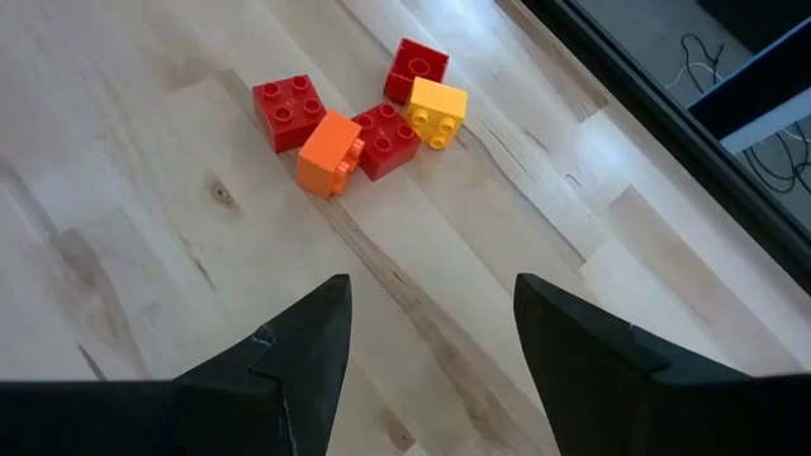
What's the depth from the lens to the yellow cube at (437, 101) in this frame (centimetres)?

The distance from the camera to the yellow cube at (437, 101) is 22.9 centimeters.

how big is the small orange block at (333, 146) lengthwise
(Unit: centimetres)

The longest side of the small orange block at (333, 146) is approximately 4.2 centimeters.

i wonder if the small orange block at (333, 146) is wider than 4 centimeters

no

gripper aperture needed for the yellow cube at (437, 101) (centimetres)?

A gripper closing on the yellow cube at (437, 101) needs an opening of about 3.1 centimeters.

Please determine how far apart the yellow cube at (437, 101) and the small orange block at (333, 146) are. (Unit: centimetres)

Going straight from the yellow cube at (437, 101) to the small orange block at (333, 146) covers 6.6 centimeters.

